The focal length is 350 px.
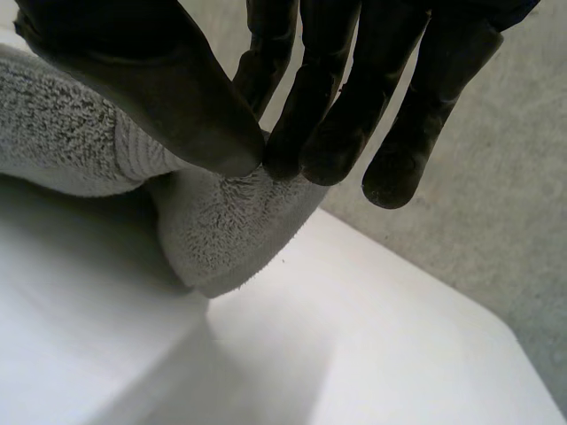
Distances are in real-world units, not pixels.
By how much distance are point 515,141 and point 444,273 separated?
25.7cm

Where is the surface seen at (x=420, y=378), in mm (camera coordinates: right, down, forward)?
(138, 167, 342)

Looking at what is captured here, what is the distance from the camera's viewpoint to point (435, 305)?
0.524 m

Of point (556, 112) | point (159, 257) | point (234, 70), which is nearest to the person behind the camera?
point (159, 257)

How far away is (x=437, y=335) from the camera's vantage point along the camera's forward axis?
0.441 meters

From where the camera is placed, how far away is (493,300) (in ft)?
2.053

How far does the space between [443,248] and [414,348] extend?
30.5 centimetres

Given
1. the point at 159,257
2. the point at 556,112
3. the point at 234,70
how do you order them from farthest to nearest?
the point at 234,70 > the point at 556,112 > the point at 159,257

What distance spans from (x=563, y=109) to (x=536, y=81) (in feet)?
0.201

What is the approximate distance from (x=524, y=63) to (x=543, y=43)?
0.112 ft

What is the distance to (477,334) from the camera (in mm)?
508

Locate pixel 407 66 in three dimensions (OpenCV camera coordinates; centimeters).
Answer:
(22.1, -24.8, 60.2)

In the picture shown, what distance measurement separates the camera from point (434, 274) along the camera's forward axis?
2.128 feet

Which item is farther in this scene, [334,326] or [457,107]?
[457,107]

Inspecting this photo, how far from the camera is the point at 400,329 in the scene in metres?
0.406

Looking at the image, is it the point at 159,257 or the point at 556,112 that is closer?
the point at 159,257

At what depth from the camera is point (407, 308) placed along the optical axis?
0.468m

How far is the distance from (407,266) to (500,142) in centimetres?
26.0

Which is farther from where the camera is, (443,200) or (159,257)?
(443,200)

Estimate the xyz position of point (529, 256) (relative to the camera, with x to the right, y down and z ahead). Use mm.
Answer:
(428, 81, 595)

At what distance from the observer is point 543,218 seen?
57.9 cm

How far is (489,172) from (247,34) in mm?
516

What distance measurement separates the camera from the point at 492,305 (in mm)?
628
